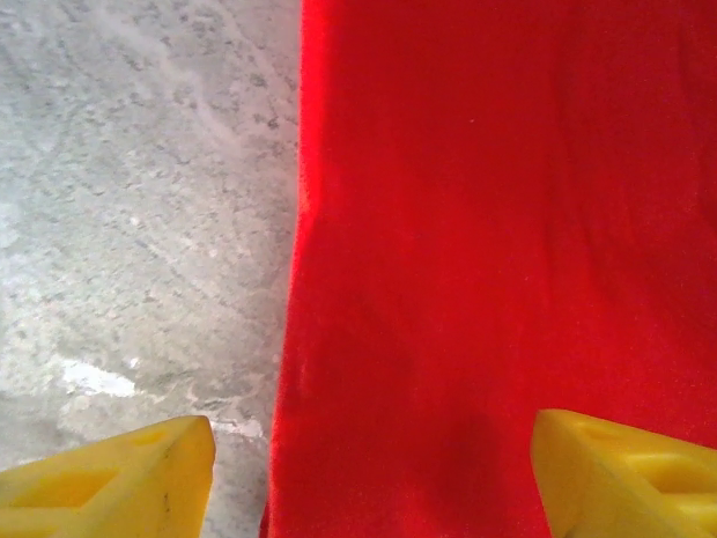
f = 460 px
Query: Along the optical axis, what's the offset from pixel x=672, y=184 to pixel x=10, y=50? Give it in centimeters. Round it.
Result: I'd say -3cm.
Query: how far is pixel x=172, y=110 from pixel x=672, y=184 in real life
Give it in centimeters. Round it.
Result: approx 14cm
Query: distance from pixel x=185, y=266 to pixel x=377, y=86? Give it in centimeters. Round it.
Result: It comes to 7cm.
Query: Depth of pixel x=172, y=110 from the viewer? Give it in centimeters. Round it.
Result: Somewhere near 10cm.
